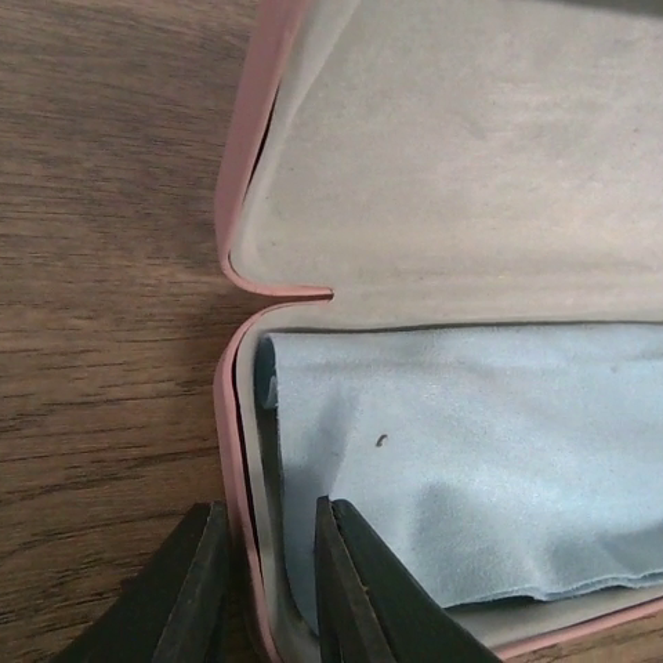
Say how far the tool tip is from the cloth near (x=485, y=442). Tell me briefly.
The gap from the gripper tips to the cloth near (x=485, y=442) is around 1.9 in.
